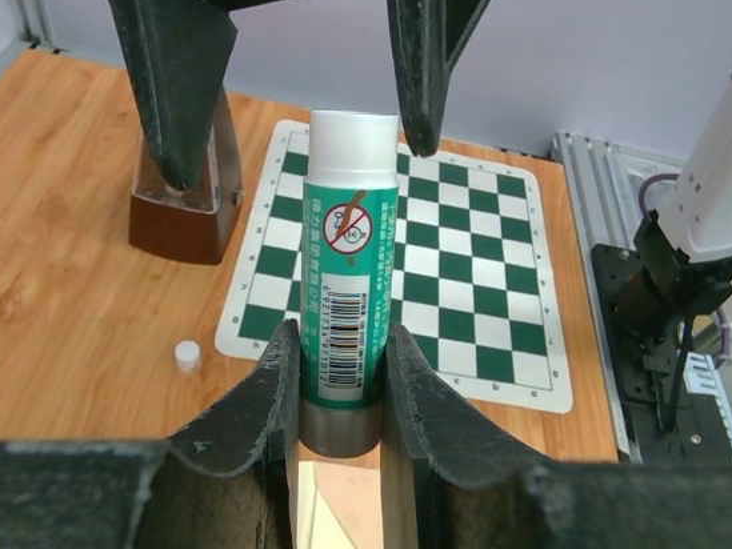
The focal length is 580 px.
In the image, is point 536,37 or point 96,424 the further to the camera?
point 536,37

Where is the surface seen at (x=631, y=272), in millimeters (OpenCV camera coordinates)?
(300, -2, 659)

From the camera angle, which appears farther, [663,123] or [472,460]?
[663,123]

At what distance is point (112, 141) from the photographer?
2.076 feet

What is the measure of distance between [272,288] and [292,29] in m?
0.371

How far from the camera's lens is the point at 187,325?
51.4 cm

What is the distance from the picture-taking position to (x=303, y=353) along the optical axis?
122mm

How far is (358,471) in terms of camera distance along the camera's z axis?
1.527ft

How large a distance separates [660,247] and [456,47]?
44.7 centimetres

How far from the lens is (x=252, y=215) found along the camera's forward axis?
0.607m

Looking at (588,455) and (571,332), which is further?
(571,332)

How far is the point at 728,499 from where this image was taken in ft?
0.110

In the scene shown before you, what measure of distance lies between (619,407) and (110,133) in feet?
1.997

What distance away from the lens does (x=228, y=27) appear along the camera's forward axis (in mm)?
166

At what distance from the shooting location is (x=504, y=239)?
2.175ft

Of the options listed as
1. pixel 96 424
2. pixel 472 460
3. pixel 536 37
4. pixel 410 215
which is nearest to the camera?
pixel 472 460

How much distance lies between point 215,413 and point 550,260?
0.615m

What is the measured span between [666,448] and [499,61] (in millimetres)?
494

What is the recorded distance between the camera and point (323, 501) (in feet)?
1.459

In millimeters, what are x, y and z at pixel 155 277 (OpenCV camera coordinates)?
(-198, 3, 537)

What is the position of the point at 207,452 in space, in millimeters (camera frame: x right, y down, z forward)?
(-20, 22, 71)

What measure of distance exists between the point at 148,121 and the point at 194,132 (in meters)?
0.015

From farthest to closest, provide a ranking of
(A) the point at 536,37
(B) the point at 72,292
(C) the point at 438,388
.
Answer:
(A) the point at 536,37
(B) the point at 72,292
(C) the point at 438,388
